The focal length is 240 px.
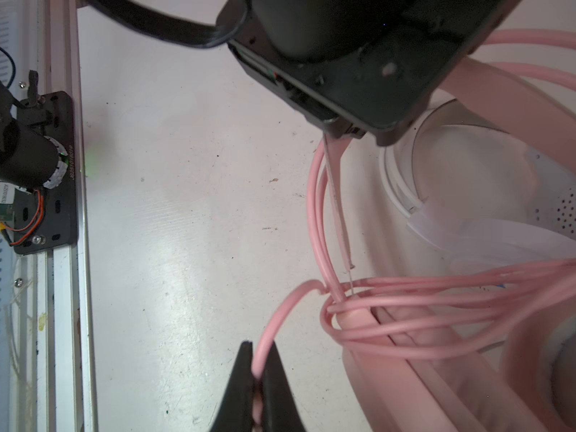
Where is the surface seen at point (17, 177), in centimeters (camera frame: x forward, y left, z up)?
(22.9, 29.6, 4.0)

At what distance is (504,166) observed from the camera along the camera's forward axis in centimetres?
32.1

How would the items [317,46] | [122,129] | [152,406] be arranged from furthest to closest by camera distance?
[122,129]
[152,406]
[317,46]

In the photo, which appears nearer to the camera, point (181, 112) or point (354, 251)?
point (354, 251)

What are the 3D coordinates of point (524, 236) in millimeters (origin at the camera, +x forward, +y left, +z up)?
(204, -173, -14)

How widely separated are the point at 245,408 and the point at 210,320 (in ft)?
0.725

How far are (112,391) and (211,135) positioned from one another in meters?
0.294

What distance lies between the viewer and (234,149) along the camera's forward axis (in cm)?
30.2

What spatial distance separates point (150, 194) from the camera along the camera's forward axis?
0.282 meters

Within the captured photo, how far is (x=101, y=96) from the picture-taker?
0.305 metres

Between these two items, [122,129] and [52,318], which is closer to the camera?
[52,318]

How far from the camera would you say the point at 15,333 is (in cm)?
23.4

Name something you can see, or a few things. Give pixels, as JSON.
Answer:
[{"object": "pink cable", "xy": [280, 315]}]

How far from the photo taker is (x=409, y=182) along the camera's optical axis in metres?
0.268

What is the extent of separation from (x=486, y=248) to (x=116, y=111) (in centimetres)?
43.2

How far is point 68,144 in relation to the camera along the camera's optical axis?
0.279 m

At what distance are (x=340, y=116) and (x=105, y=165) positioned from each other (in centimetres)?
32.2

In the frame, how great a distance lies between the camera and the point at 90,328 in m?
0.246
